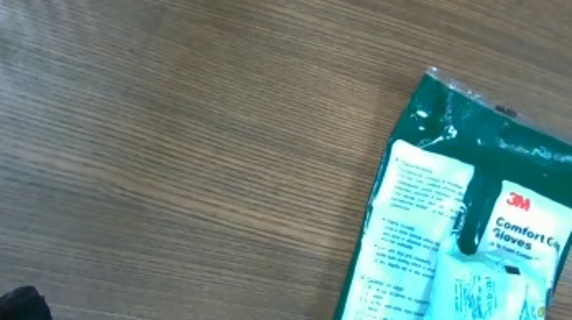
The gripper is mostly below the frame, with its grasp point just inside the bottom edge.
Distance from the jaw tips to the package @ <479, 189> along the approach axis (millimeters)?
About 195 mm

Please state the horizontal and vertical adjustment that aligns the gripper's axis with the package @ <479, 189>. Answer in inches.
Right 2.9 in, then down 3.9 in

